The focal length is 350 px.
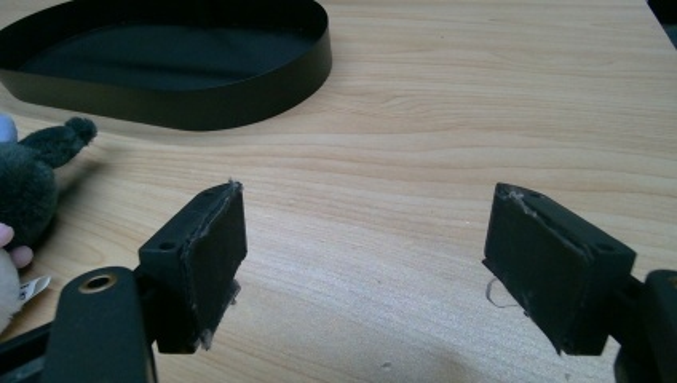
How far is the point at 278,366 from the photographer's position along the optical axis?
4.74 inches

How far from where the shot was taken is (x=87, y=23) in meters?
0.347

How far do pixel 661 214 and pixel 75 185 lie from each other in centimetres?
29.1

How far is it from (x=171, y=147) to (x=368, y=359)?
0.551ft

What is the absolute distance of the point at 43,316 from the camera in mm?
141

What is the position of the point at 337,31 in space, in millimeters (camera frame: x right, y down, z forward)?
(0, -142, 308)

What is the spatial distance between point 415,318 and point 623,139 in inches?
5.92

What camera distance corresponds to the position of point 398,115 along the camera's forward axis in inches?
8.38

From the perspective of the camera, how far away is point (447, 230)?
152 millimetres

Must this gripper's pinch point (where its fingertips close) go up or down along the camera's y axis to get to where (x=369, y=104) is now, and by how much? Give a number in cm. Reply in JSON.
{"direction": "up", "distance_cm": 6.2}

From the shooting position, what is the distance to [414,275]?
0.139m

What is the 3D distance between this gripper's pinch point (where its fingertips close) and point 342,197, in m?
0.060

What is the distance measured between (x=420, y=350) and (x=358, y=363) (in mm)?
22

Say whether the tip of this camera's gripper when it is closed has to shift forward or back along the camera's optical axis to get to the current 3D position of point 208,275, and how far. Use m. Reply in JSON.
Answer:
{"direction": "back", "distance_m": 0.040}

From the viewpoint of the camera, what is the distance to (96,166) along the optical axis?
20.6 centimetres

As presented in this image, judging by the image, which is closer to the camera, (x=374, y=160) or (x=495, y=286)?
(x=495, y=286)

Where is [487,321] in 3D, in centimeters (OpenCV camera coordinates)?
(5.4, 4.7, 12.4)

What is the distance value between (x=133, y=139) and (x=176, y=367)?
0.156m

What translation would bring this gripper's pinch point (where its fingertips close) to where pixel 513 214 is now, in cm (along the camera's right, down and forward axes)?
(3.4, -0.1, -2.9)

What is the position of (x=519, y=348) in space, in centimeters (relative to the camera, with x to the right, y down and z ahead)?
(6.2, 5.3, 11.7)

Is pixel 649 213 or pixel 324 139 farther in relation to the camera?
pixel 324 139

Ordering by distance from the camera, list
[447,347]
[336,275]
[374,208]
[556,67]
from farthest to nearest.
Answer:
[556,67] > [374,208] > [336,275] > [447,347]

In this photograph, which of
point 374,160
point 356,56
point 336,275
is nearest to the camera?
point 336,275

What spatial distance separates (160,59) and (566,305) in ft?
1.077

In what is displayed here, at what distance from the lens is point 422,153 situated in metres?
0.187

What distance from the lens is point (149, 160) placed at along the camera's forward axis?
205 mm

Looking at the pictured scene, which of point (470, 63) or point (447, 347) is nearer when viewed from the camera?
point (447, 347)
